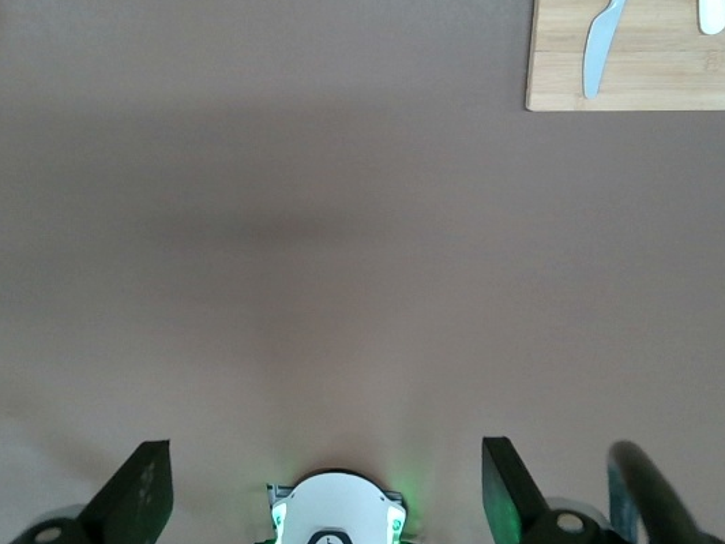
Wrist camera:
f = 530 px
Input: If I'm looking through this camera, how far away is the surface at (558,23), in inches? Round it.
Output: 19in
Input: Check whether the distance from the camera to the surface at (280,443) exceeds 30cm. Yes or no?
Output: yes
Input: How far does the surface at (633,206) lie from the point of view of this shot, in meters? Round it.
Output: 0.56m
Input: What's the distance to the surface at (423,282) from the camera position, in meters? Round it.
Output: 0.61m
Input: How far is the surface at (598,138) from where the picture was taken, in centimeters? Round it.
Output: 53cm
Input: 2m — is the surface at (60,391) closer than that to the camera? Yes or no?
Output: yes
